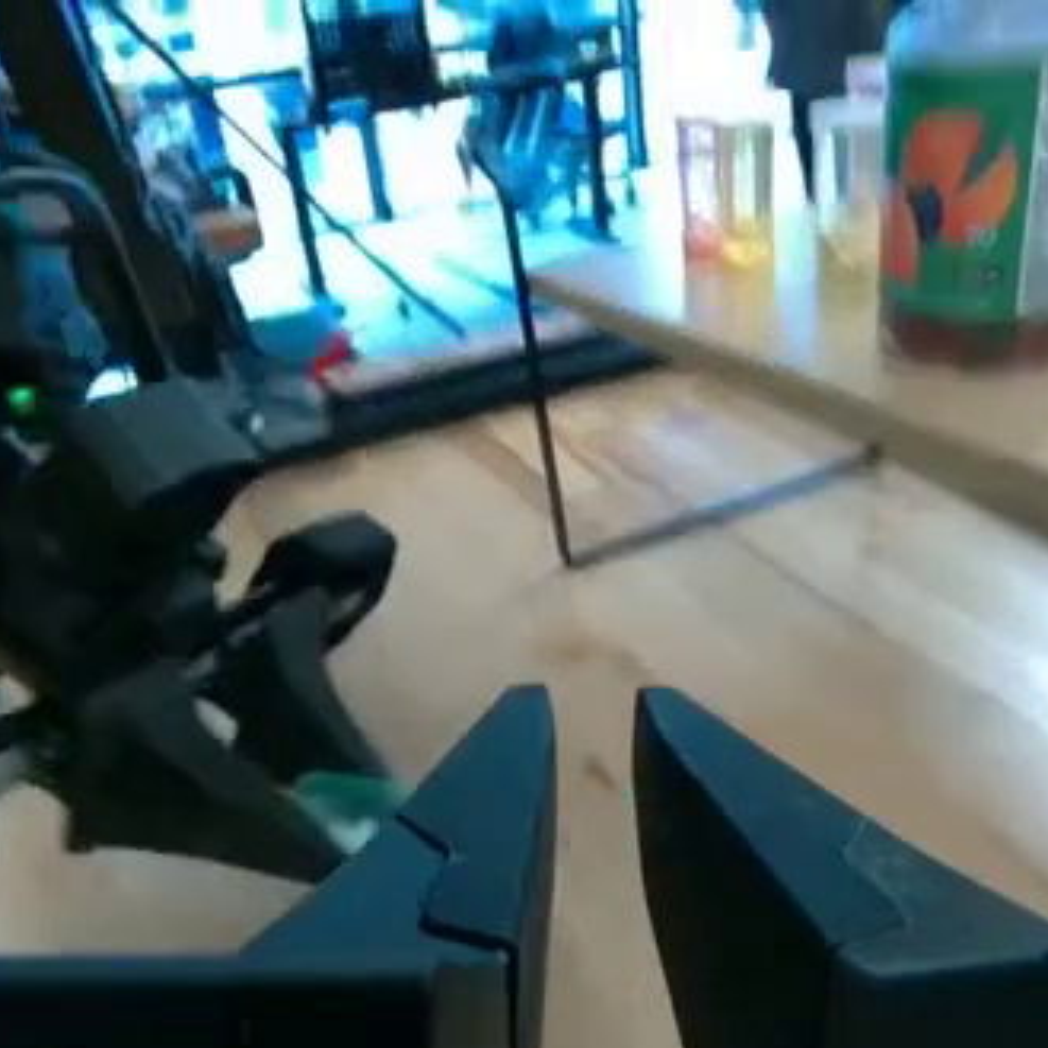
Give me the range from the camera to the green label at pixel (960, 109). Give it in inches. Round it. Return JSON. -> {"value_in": 10}
